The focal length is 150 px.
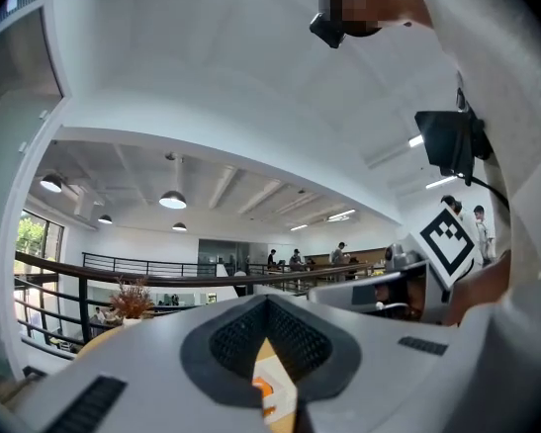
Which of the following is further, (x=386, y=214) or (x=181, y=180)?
(x=181, y=180)

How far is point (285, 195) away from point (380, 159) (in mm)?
2877

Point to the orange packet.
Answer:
(263, 388)

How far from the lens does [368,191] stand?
2887 mm

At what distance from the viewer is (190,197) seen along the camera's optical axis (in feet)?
15.742

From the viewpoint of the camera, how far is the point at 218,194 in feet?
15.480

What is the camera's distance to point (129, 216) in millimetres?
3971

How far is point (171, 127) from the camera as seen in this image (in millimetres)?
1069

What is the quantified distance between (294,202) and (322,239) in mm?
2059

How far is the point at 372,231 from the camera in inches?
192.79

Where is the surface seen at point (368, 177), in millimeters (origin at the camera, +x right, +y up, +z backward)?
(2310, 935, -3141)

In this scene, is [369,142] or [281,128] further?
[369,142]

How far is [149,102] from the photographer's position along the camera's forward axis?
3.328 feet

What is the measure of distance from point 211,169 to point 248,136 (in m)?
2.578

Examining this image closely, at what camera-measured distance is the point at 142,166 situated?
9.763ft

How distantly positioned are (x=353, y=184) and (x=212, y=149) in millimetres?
2428

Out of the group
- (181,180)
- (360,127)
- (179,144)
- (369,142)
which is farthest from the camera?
(181,180)

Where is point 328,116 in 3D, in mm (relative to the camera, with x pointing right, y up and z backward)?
(1077, 1847, -2372)
